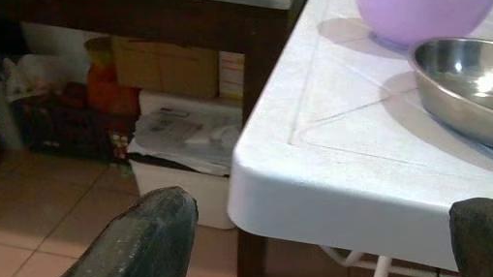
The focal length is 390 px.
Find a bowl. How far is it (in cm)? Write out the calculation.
Position in the image: (410, 3)
Edges: (357, 1), (487, 13)
Size in pixels = √((487 − 357)² + (13 − 1)²) = 131 px
Real size ≈ 12.0 cm
Depth = focal length × real size ÷ size in pixels = 390 × 12.0 ÷ 131 = 35.7 cm
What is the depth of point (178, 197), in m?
0.093
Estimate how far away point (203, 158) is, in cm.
100.5
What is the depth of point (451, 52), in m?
0.305
